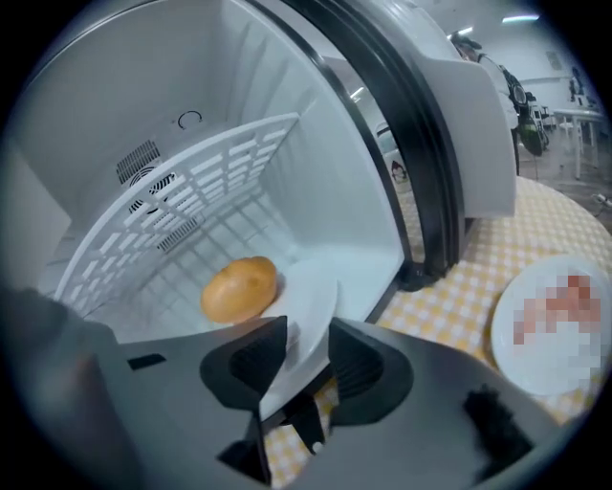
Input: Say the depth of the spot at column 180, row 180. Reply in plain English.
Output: Relative to the camera, the spot at column 180, row 180 sits at a depth of 0.084 metres.
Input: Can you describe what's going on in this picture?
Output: A gripper is reaching toward the open compartment of a small white appliance that looks like a mini fridge, with a rounded golden-brown item and a white plate in front of it. The appliance stands on a table with a checked cloth, and another white plate with a pixelated reddish item sits to the right. A room with ceiling lights and white furniture is visible in the background.
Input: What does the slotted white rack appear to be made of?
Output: It looks like it's made of plastic.
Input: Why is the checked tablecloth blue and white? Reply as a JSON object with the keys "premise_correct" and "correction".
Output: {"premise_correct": false, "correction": "The checked tablecloth is yellow and white, not blue and white."}
